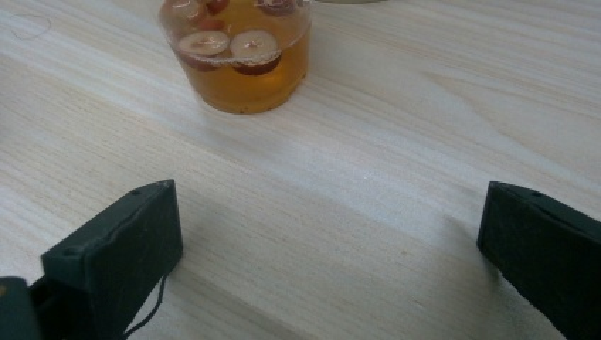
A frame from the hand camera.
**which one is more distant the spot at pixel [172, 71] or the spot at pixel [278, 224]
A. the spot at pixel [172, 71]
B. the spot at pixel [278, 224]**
A. the spot at pixel [172, 71]

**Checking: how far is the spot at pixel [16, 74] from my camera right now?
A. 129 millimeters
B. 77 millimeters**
A. 129 millimeters

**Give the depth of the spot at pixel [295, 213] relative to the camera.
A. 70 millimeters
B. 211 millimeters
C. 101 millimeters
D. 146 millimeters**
C. 101 millimeters

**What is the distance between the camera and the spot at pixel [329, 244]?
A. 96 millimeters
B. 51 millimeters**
A. 96 millimeters

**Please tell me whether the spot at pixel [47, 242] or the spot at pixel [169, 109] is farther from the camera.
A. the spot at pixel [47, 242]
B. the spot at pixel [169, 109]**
B. the spot at pixel [169, 109]

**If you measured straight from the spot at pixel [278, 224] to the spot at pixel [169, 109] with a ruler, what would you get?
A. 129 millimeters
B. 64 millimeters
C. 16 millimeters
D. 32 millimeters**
B. 64 millimeters

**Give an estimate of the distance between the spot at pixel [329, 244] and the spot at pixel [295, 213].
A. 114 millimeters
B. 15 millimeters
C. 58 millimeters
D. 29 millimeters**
B. 15 millimeters

